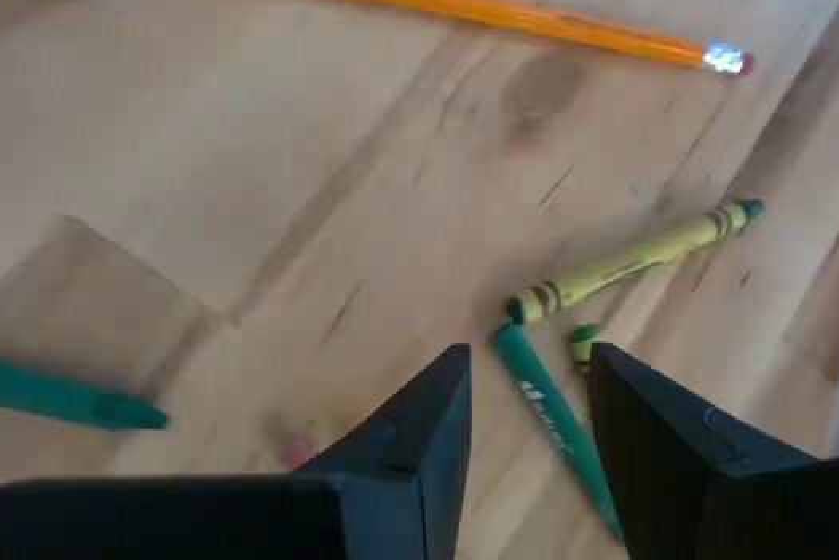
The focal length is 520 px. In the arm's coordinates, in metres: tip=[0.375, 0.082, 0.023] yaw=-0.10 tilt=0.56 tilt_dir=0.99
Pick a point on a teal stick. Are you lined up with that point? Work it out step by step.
Teal stick: at (58, 394)
Going straight down, the gripper lands at: (491, 358)
Offset right in the image ≈ -0.096 m
Offset up in the image ≈ -0.007 m
Image right, in the arm's axes = (cos(yaw), sin(yaw)) = (cos(-0.10), sin(-0.10)) = (0.995, -0.100)
Image up, in the arm's axes = (-sin(yaw), cos(yaw)) = (0.100, 0.995)
Move = offset right × image right + offset up × image up = -0.096 × (0.995, -0.100) + (-0.007) × (0.100, 0.995) = (-0.096, 0.003) m
Target = tip + move = (0.375, 0.082) + (-0.096, 0.003) = (0.279, 0.085) m
Length of the move = √((-0.096)² + 0.003²) = 0.096 m
Lined up (within 0.02 m)? 0.096 ≥ 0.02, so no
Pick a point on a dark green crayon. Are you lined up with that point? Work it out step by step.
Dark green crayon: at (551, 420)
Going straight down, the gripper lands at: (491, 358)
Offset right in the image ≈ 0.017 m
Offset up in the image ≈ -0.016 m
Image right, in the arm's axes = (cos(yaw), sin(yaw)) = (cos(-0.10), sin(-0.10)) = (0.995, -0.100)
Image up, in the arm's axes = (-sin(yaw), cos(yaw)) = (0.100, 0.995)
Move = offset right × image right + offset up × image up = 0.017 × (0.995, -0.100) + (-0.016) × (0.100, 0.995) = (0.015, -0.018) m
Target = tip + move = (0.375, 0.082) + (0.015, -0.018) = (0.390, 0.064) m
Length of the move = √(0.015² + (-0.018)²) = 0.023 m
Lined up (within 0.02 m)? 0.023 ≥ 0.02, so no
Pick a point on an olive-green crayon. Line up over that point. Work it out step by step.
Olive-green crayon: at (640, 260)
Going straight down, the gripper lands at: (491, 358)
Offset right in the image ≈ 0.045 m
Offset up in the image ≈ 0.029 m
Image right, in the arm's axes = (cos(yaw), sin(yaw)) = (cos(-0.10), sin(-0.10)) = (0.995, -0.100)
Image up, in the arm's axes = (-sin(yaw), cos(yaw)) = (0.100, 0.995)
Move = offset right × image right + offset up × image up = 0.045 × (0.995, -0.100) + 0.029 × (0.100, 0.995) = (0.048, 0.024) m
Target = tip + move = (0.375, 0.082) + (0.048, 0.024) = (0.423, 0.106) m
Length of the move = √(0.048² + 0.024²) = 0.054 m
Already lined up (within 0.02 m)? 0.054 ≥ 0.02, so no
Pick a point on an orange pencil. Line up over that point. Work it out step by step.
Orange pencil: at (511, 11)
Going straight down, the gripper lands at: (491, 358)
Offset right in the image ≈ 0.003 m
Offset up in the image ≈ 0.096 m
Image right, in the arm's axes = (cos(yaw), sin(yaw)) = (cos(-0.10), sin(-0.10)) = (0.995, -0.100)
Image up, in the arm's axes = (-sin(yaw), cos(yaw)) = (0.100, 0.995)
Move = offset right × image right + offset up × image up = 0.003 × (0.995, -0.100) + 0.096 × (0.100, 0.995) = (0.013, 0.095) m
Target = tip + move = (0.375, 0.082) + (0.013, 0.095) = (0.388, 0.177) m
Length of the move = √(0.013² + 0.095²) = 0.096 m
Already lined up (within 0.02 m)? 0.096 ≥ 0.02, so no
